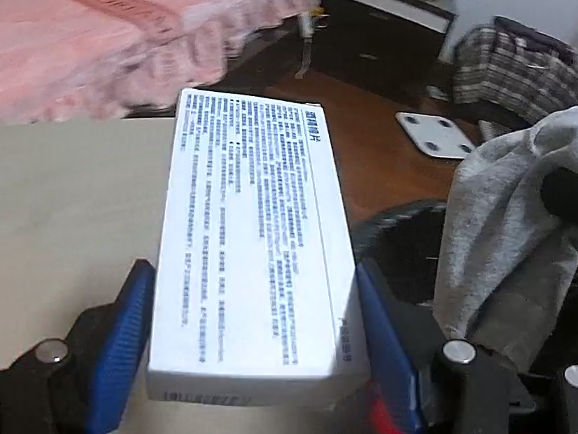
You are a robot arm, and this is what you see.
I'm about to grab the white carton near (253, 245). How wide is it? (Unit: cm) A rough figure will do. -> 5 centimeters
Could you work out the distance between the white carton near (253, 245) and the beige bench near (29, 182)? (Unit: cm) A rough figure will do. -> 31 centimeters
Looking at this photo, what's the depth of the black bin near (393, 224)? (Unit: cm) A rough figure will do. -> 37 centimeters
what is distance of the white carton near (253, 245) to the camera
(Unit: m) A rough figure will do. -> 0.11 meters
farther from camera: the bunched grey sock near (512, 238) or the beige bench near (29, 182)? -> the beige bench
